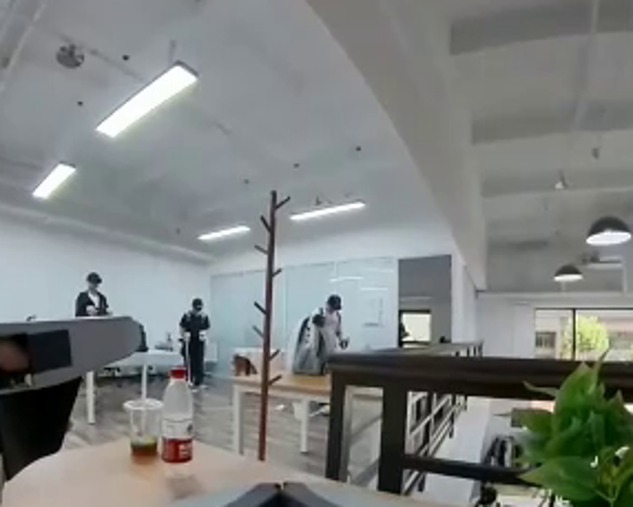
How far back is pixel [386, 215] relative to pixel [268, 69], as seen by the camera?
Something like 7.7 feet.

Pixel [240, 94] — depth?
It's about 12.1 feet away.

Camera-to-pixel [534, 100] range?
Roughly 11.5 feet from the viewpoint.

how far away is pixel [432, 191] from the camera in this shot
Looks like 8.6 feet.

